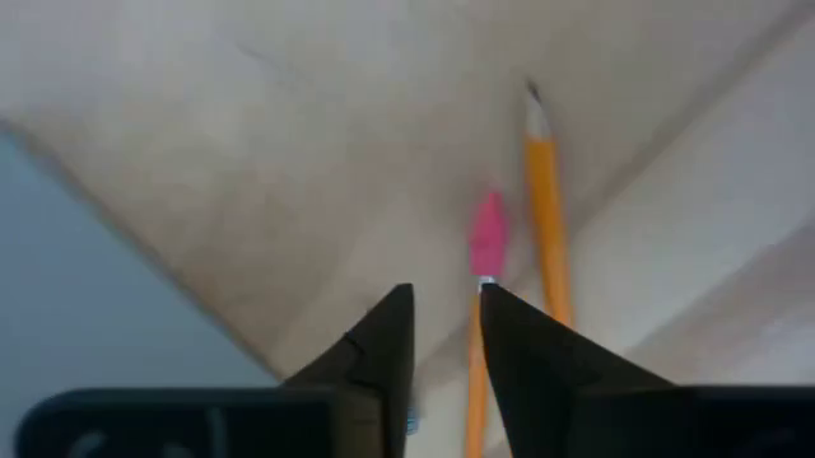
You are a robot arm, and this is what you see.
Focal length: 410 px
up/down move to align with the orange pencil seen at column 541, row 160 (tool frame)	Up by 35mm
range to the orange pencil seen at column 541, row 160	113mm
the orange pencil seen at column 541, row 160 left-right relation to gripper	Right
